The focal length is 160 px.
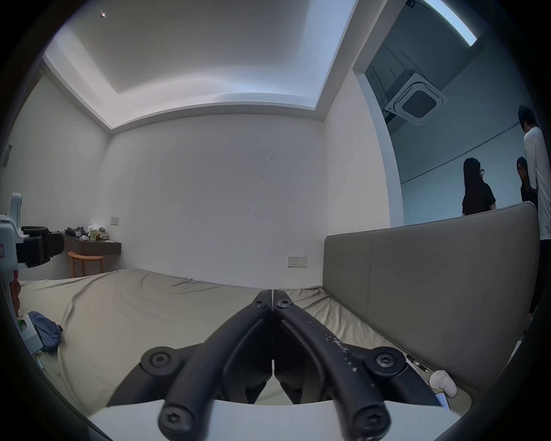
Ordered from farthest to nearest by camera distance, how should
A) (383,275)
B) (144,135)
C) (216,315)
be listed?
(144,135) → (216,315) → (383,275)

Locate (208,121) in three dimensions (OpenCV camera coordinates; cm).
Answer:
(-80.4, -117.9, 160.2)

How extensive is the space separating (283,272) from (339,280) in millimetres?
537

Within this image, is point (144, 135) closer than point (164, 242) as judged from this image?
No

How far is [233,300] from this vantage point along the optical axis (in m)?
1.028

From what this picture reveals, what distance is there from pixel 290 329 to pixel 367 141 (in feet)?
3.733

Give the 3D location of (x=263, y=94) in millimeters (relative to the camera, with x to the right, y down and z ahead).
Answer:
(-146, -1563, 1615)

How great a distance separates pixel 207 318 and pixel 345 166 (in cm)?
141.9

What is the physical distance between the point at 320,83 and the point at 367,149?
137.8cm

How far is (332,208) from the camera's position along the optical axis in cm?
145.2

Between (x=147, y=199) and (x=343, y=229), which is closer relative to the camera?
(x=343, y=229)

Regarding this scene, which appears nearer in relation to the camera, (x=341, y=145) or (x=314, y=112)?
(x=341, y=145)

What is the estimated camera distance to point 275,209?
1.513 meters

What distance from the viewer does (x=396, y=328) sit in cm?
44.1

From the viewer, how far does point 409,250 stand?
47.4 cm

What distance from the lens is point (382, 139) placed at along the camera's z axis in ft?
2.473

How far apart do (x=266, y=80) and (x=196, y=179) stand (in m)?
1.462

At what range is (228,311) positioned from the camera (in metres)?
0.840

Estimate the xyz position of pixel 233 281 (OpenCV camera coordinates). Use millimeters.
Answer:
(-388, 558, 1397)

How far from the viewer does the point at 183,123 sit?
1579 mm

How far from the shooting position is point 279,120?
5.456 feet

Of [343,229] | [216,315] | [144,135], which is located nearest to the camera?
[216,315]

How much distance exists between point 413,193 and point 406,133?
192.3 centimetres
